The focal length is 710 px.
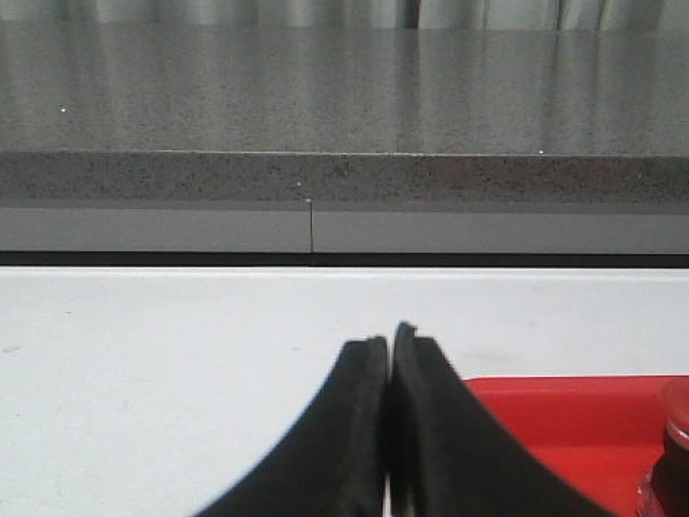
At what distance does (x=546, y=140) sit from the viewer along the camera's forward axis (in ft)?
1.810

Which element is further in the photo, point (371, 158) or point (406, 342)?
point (371, 158)

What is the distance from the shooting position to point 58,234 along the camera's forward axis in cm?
57.9

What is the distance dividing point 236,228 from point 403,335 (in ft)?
1.516

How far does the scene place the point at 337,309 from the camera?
51.6cm

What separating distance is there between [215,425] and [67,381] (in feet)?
0.345

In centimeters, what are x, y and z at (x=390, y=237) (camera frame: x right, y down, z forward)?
(3.7, -1.7, 57.0)

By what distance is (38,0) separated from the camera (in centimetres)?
105.0

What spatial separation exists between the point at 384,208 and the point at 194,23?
0.644 metres

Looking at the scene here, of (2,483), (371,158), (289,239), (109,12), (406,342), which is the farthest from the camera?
(109,12)

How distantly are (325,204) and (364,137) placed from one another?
6.4cm

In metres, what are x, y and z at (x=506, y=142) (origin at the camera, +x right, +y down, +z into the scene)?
(0.128, -0.092, 0.549)

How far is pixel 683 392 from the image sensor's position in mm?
295

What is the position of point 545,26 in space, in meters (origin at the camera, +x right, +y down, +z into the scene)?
(0.289, -0.334, 0.995)

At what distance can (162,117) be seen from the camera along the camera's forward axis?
0.617 m

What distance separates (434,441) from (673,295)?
0.503 m

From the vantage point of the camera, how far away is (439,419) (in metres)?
0.088

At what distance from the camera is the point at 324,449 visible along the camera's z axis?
0.270ft

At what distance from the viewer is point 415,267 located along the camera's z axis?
582 mm

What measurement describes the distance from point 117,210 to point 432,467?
524 mm

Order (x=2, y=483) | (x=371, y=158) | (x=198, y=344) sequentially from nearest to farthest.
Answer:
1. (x=2, y=483)
2. (x=198, y=344)
3. (x=371, y=158)

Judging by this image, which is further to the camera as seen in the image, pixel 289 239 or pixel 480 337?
pixel 289 239

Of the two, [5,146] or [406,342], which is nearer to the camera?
[406,342]
